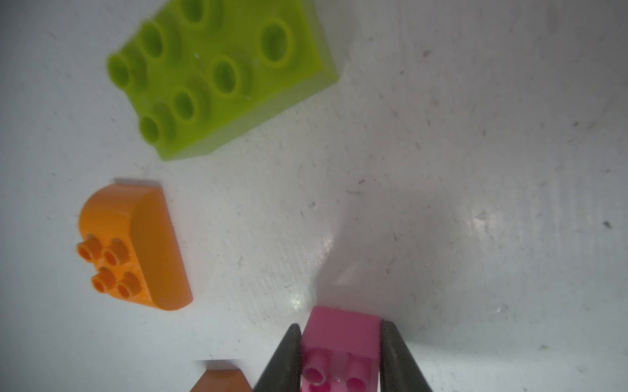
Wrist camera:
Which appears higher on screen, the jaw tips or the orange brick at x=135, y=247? The orange brick at x=135, y=247.
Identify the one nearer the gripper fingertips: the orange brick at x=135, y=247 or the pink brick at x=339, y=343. The pink brick.
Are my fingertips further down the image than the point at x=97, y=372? No.
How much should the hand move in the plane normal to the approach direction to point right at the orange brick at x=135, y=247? 3.5 inches to the left, then 1.2 inches up.
